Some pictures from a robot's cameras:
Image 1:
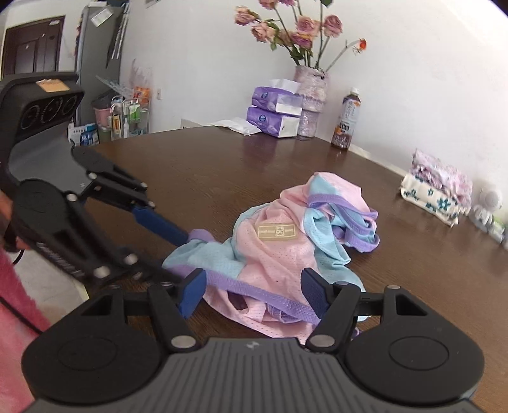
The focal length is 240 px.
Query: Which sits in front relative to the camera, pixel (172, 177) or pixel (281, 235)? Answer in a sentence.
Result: In this photo, of pixel (172, 177) and pixel (281, 235), the one closer to the camera is pixel (281, 235).
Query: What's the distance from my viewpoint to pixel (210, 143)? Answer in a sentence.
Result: The depth of pixel (210, 143) is 21.4 in.
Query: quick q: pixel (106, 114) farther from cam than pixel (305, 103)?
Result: Yes
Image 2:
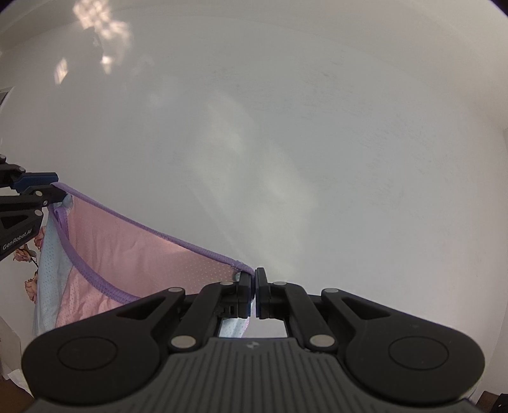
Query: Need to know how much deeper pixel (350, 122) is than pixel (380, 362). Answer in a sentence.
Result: The difference in camera distance, pixel (350, 122) minus pixel (380, 362), is 28.6 in.
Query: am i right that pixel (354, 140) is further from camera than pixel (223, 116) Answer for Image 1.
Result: No
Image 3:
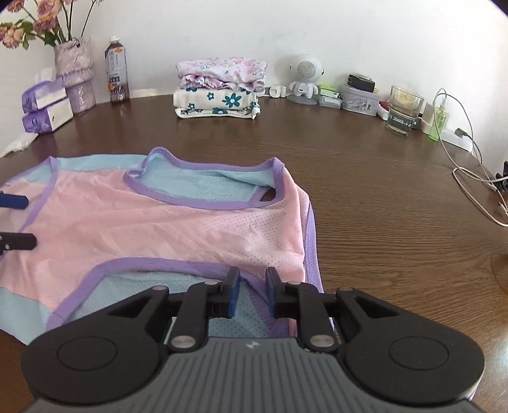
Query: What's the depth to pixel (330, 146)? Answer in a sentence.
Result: The depth at pixel (330, 146) is 14.2 in.
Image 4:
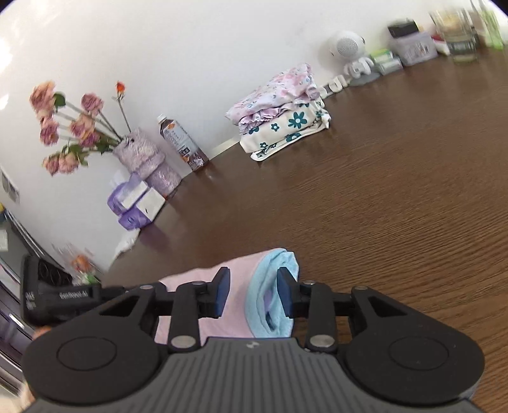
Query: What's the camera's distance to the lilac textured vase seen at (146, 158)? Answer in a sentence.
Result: The lilac textured vase seen at (146, 158) lies at roughly 26.7 in from the camera.
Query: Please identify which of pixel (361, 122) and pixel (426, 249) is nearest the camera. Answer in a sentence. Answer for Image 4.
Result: Comparing how far pixel (361, 122) and pixel (426, 249) are from the camera, the nearer is pixel (426, 249).
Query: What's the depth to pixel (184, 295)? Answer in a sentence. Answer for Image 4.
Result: The photo places pixel (184, 295) at a depth of 3.4 in.
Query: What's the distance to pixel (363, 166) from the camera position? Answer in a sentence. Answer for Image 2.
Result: Seen from the camera, pixel (363, 166) lies at a depth of 29.4 in.
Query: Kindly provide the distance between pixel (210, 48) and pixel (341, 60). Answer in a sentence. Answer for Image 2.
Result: In the real scene, pixel (210, 48) and pixel (341, 60) are separated by 22.3 in, point to point.
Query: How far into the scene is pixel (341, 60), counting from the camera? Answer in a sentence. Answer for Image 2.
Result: The camera is separated from pixel (341, 60) by 32.1 in.
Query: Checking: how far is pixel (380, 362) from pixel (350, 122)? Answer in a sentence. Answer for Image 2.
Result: The estimated distance from pixel (350, 122) to pixel (380, 362) is 34.6 in.
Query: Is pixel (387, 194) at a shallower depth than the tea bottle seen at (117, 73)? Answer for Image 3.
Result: Yes
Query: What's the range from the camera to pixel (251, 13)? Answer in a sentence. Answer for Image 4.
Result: The camera is separated from pixel (251, 13) by 16.8 in.
